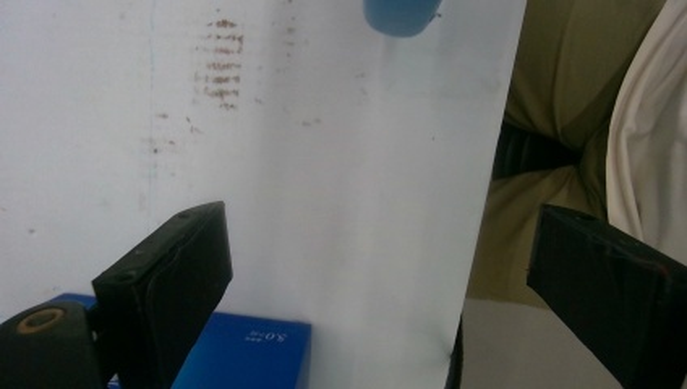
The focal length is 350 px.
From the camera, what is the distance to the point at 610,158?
0.35 meters

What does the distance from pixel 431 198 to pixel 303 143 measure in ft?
0.40

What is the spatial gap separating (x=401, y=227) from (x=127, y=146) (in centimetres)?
25.3

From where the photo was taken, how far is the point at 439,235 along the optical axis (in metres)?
0.31

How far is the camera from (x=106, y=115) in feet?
1.01

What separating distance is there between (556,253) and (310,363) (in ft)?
0.99

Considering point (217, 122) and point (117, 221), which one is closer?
point (217, 122)

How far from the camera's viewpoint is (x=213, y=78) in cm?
29.7

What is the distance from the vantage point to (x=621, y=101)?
346 mm

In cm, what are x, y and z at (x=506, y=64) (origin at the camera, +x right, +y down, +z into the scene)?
(13.2, -10.7, 28.4)

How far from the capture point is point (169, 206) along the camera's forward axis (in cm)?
31.8

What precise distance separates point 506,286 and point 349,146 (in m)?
0.27

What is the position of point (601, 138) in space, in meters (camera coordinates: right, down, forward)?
(0.276, -0.061, 0.374)

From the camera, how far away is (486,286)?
1.398 ft

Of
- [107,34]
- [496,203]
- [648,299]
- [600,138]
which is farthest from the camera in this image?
[496,203]

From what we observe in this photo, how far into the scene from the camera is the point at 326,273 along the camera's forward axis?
32.1cm

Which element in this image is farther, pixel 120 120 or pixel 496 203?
pixel 496 203

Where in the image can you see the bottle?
[401,17]
